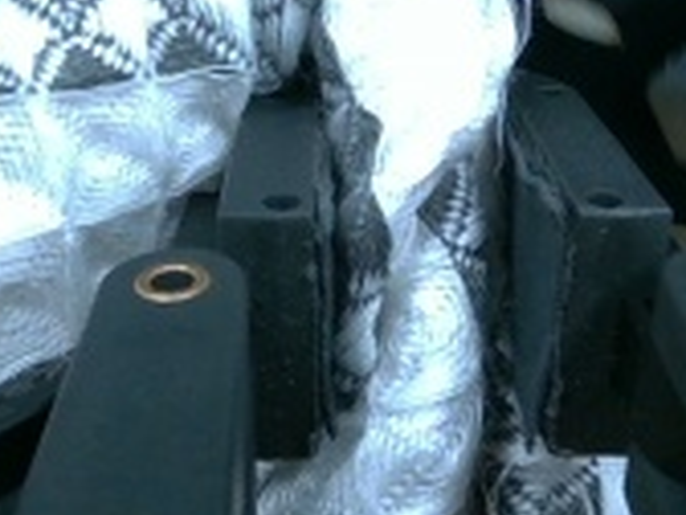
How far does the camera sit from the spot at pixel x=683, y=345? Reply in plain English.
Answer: Approximately 0.069 m.
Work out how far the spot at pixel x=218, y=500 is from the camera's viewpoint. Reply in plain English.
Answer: Roughly 0.051 m from the viewpoint.
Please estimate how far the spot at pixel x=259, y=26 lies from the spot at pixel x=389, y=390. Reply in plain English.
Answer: ~0.034 m
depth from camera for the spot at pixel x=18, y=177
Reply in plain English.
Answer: Close to 0.077 m.
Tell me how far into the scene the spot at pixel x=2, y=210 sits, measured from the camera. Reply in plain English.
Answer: About 0.078 m from the camera.
